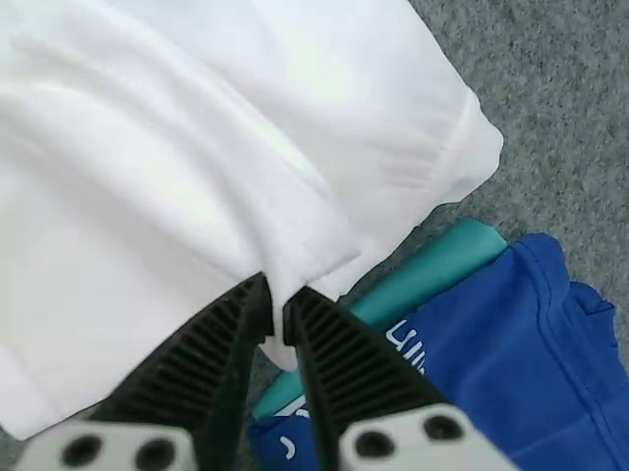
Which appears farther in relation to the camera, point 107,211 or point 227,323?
point 107,211

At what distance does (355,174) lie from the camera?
16.8 cm

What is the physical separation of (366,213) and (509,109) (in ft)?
0.374

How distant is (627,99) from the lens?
10.63 inches

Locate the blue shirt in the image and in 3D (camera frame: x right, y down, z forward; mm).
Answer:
(490,364), at (89, 66, 220)

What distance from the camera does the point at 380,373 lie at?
94 millimetres

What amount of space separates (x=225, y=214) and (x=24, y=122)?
0.215ft

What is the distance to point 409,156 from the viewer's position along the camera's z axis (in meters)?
0.169

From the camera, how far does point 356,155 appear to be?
165 millimetres

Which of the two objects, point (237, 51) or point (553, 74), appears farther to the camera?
point (553, 74)

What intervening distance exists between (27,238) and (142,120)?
58 mm

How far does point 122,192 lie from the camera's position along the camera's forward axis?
5.55 inches

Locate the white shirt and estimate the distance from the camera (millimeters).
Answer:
(196, 148), 140 millimeters

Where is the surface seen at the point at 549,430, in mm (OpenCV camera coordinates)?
(127, 105, 236)

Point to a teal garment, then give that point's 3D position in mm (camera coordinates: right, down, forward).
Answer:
[422, 281], at (53, 24, 210)

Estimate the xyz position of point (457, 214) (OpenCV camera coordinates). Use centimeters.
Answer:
(7.7, -0.8, 23.2)

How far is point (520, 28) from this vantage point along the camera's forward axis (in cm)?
22.2

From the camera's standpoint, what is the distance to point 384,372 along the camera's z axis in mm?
94

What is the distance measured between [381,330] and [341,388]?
0.119 meters

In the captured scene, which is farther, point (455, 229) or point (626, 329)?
point (626, 329)
